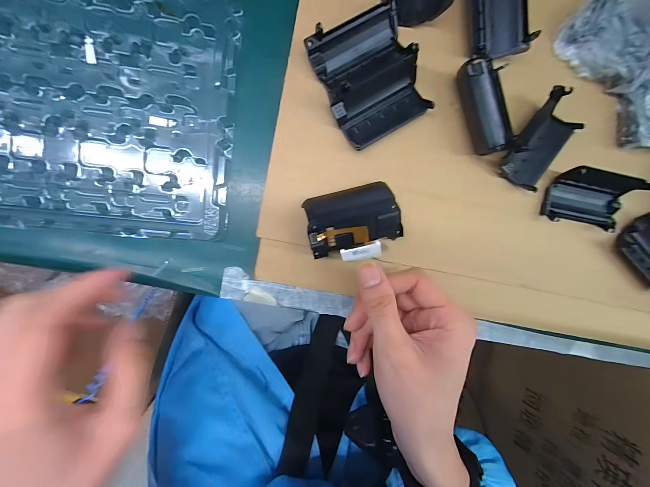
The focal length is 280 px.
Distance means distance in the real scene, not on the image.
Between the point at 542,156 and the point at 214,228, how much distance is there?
27.6 cm

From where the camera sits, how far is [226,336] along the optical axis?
34.1 cm

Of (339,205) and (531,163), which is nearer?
(339,205)

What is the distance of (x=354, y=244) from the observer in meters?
0.216

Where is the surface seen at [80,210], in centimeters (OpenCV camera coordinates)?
(-18.2, -2.4, 21.1)

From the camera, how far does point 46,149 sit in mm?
207

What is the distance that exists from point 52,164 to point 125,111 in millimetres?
65

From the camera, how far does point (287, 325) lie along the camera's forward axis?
36.8 centimetres

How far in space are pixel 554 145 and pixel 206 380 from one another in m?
0.411

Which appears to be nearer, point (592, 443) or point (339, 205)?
point (339, 205)

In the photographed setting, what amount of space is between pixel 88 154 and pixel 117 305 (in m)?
0.517

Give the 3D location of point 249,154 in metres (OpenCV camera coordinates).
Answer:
(-0.061, -0.071, 0.227)

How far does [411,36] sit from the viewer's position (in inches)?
9.09

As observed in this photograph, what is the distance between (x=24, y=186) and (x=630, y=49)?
1.581 ft

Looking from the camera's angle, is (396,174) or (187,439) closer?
(396,174)

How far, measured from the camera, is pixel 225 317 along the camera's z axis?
0.354 meters

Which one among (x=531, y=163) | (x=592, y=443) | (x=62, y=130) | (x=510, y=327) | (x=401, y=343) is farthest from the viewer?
(x=592, y=443)

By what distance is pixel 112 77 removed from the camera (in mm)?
209

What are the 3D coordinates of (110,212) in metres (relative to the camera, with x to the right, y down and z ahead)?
(-0.162, -0.023, 0.214)

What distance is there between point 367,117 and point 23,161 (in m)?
0.257

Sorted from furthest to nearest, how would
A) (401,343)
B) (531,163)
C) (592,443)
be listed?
(592,443) > (531,163) > (401,343)

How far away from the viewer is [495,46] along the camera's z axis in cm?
22.7

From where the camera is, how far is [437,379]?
18.1 cm
